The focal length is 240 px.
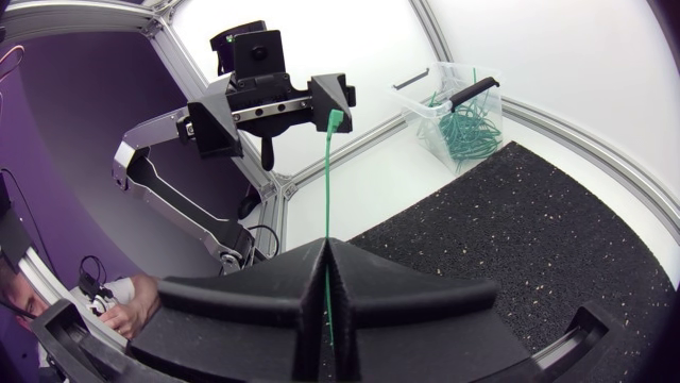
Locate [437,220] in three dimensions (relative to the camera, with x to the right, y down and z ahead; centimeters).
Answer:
(18.8, 7.2, 39.1)

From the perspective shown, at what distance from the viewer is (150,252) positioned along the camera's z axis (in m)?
1.083

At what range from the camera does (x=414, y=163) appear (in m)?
0.579

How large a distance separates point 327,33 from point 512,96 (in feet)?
1.818

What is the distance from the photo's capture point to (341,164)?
78.7 cm

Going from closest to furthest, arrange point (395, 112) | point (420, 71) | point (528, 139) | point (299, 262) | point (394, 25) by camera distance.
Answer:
1. point (299, 262)
2. point (528, 139)
3. point (420, 71)
4. point (394, 25)
5. point (395, 112)

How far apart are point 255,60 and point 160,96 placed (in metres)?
2.149

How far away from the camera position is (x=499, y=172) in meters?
0.378

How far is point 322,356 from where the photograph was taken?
0.963 ft

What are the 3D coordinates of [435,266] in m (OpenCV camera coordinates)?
(0.159, 0.132, 0.325)

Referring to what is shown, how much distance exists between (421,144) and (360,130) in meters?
0.237

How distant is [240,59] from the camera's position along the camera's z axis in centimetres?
18.7

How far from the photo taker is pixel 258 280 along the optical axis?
4.9 centimetres

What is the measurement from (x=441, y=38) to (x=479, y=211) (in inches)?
22.83

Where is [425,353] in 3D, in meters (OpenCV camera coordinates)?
(0.016, 0.029, 0.030)

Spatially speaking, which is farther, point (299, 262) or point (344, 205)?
point (344, 205)

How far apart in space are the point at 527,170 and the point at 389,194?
0.312 m

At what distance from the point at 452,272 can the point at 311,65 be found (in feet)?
2.111

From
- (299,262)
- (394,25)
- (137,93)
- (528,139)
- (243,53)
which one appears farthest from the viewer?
(137,93)

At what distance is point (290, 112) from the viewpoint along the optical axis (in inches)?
8.08

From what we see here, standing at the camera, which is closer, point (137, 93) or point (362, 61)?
point (362, 61)

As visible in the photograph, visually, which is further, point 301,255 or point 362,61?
point 362,61

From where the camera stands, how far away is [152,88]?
158.5 centimetres
